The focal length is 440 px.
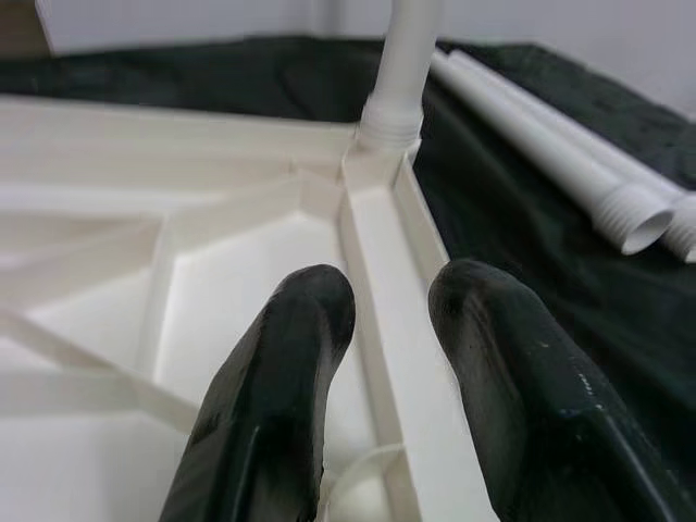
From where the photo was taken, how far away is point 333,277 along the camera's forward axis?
9.0cm

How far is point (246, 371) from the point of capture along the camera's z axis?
62 millimetres

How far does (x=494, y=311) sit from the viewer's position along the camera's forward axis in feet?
0.23

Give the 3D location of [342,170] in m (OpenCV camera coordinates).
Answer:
(-0.008, -0.062, 0.296)

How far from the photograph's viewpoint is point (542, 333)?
66mm

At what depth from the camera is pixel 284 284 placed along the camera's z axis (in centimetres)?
8.5

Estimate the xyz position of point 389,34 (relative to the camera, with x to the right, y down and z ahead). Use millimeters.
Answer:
(23, -147, 284)

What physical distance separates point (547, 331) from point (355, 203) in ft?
0.77

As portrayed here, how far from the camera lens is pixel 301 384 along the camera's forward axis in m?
0.06

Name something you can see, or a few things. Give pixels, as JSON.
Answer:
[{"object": "raised rib", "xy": [371, 326]}]

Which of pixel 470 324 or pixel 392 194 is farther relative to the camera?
pixel 392 194

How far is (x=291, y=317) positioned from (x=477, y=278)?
0.04 metres

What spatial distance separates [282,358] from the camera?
0.06 metres

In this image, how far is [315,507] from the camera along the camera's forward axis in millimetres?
71

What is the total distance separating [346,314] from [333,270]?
0.01m

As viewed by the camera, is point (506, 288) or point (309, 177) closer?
point (506, 288)

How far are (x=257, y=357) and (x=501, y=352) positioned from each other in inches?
1.41
